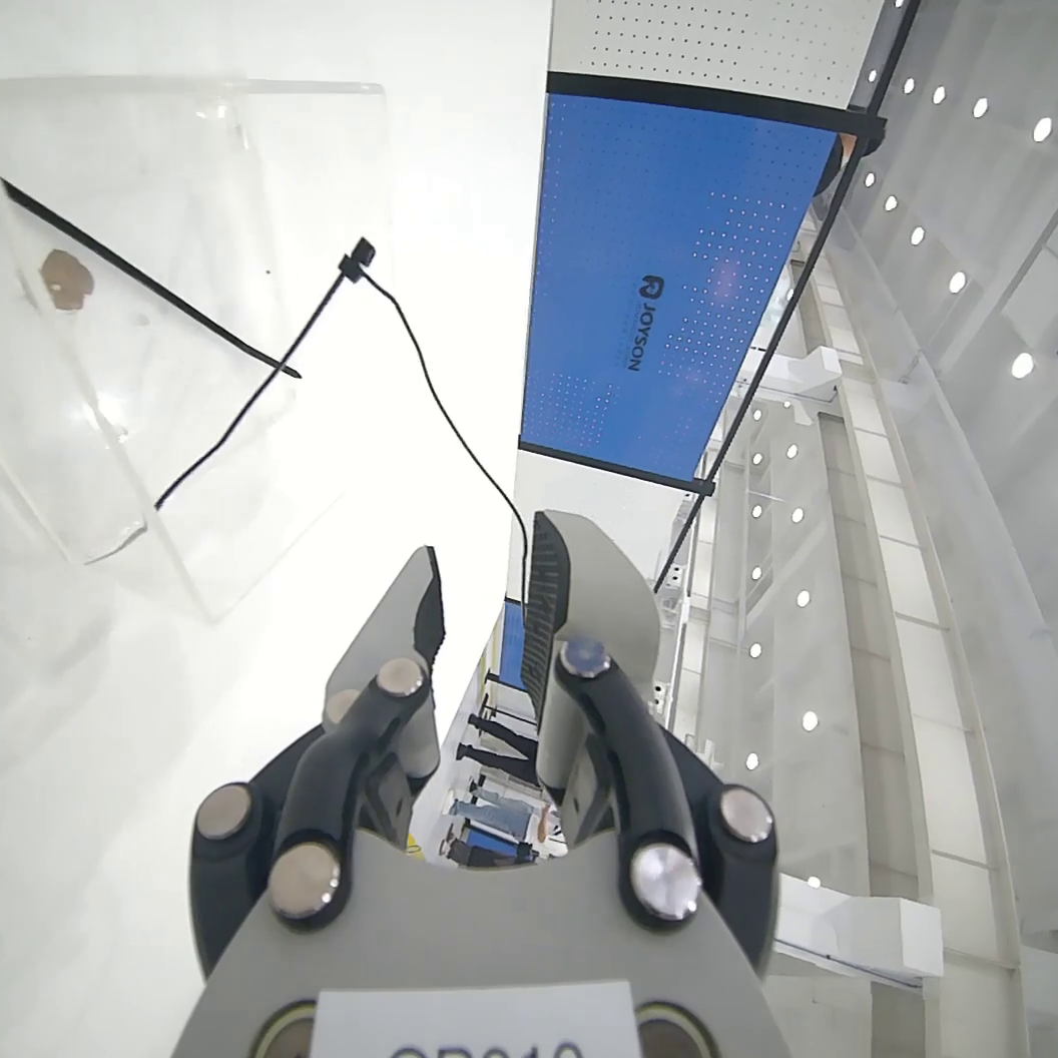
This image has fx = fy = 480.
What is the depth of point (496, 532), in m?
0.557
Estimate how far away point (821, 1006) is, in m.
3.503
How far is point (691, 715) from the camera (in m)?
5.327
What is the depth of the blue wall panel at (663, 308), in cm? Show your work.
Physical span ≈ 146.9 cm
Endpoints: (641, 469), (692, 109)
Span in pixels = √((692 - 641)² + (469 - 109)²) = 364 px
Depth = focal length × physical span / span in pixels = 480 × 146.9 / 364 = 193.7 cm
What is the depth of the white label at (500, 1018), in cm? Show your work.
Physical span ≈ 3.2 cm
Endpoints: (316, 1018), (635, 1018)
Span in pixels = 635 - 316 = 319 px
Depth = focal length × physical span / span in pixels = 480 × 3.2 / 319 = 4.8 cm
